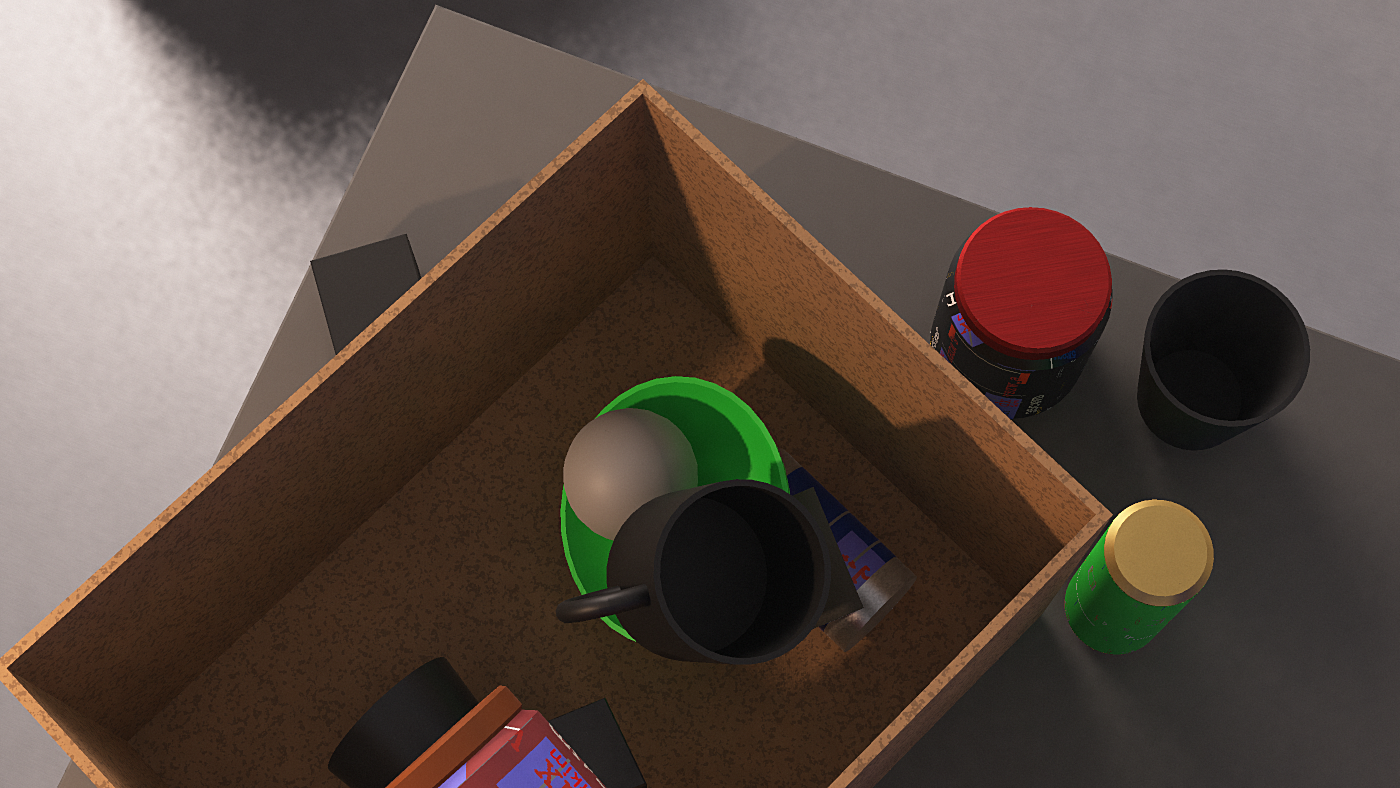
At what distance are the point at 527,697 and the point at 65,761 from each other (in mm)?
1057

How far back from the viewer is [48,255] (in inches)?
88.95

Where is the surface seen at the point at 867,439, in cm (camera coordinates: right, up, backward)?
(9.0, -2.4, -120.6)

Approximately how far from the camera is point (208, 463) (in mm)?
2195

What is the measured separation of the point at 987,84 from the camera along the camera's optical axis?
231.3cm

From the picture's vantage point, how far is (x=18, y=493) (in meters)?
2.186

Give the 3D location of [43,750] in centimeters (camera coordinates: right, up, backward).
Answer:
(-61.6, -33.5, -211.3)

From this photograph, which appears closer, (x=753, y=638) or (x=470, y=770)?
(x=470, y=770)

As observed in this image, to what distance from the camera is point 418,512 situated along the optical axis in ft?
4.029

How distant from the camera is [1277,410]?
1153mm

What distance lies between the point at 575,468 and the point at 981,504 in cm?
20.5

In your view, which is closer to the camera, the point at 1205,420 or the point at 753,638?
the point at 753,638

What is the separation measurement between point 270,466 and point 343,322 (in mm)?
171

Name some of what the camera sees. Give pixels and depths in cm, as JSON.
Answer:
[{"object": "ball", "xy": [625, 467], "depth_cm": 111.6}, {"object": "can", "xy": [1139, 576], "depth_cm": 108.3}]

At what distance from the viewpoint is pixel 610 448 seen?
1120 mm

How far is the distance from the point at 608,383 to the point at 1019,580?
0.252 m

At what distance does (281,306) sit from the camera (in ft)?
7.358
